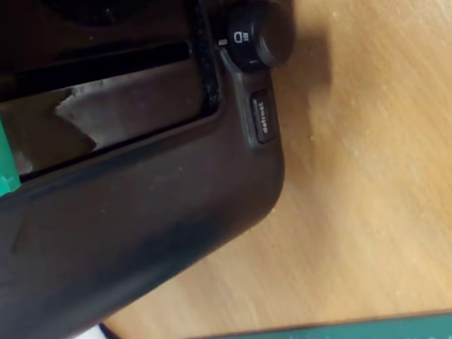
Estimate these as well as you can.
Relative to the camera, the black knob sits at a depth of 269 mm.
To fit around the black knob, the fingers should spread 38 mm.
